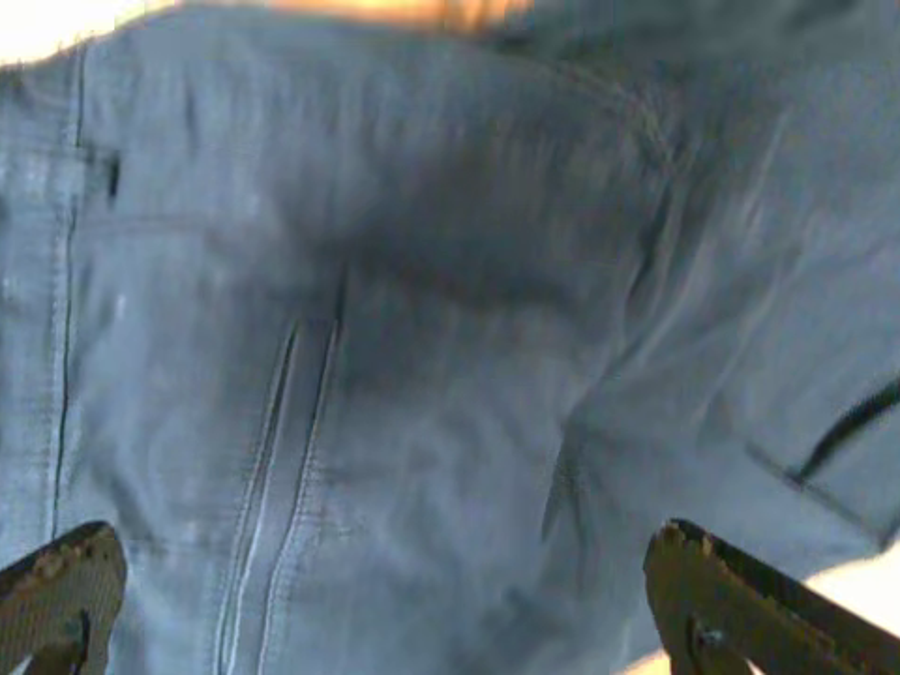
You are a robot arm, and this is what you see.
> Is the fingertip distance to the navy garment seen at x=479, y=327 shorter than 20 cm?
Yes.
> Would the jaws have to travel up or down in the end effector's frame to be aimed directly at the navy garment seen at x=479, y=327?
Down.
